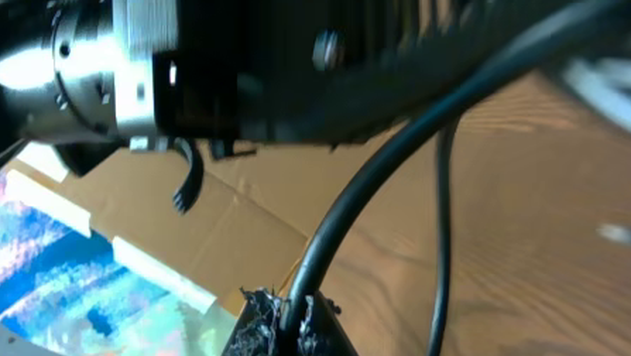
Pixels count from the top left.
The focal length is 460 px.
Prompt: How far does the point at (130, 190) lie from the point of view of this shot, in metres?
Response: 0.861 m, roughly.

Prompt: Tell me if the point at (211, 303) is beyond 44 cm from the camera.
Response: Yep

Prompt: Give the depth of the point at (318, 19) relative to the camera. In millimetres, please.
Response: 105 mm or so.

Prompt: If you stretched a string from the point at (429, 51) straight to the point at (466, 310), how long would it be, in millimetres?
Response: About 379 mm apart.

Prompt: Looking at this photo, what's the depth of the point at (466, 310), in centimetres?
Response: The camera is 43.4 cm from the point at (466, 310).

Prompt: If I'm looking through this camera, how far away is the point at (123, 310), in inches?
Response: 34.7 in from the camera.

